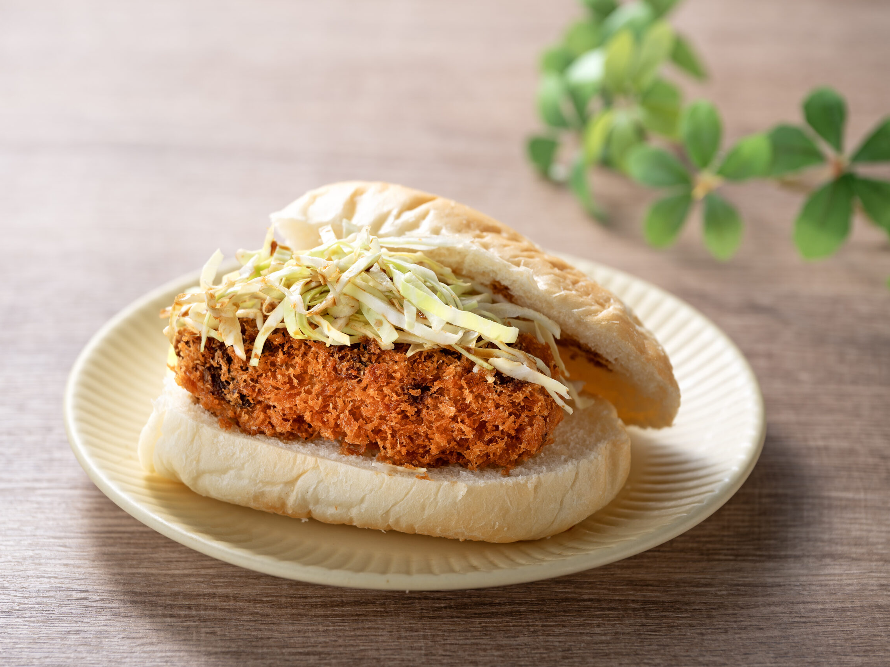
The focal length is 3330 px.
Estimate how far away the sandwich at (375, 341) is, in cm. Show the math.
Opposite edges: (157, 398), (681, 398)
Real size ≈ 15.0 cm
Size in pixels = 681 - 157 = 524 px
Distance = focal length × real size / size in pixels = 3330 × 15.0 / 524 = 95.3 cm
